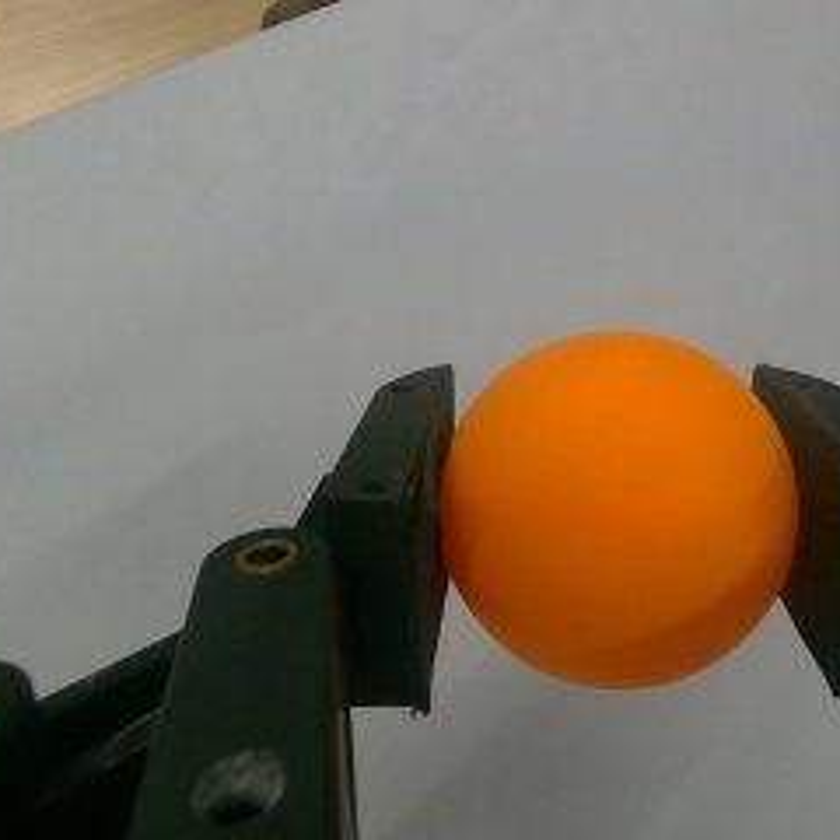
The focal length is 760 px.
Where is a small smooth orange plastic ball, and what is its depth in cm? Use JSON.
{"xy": [621, 491], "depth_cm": 7.9}
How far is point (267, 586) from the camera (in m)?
0.07
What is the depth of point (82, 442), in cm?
16.1
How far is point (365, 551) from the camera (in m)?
0.08
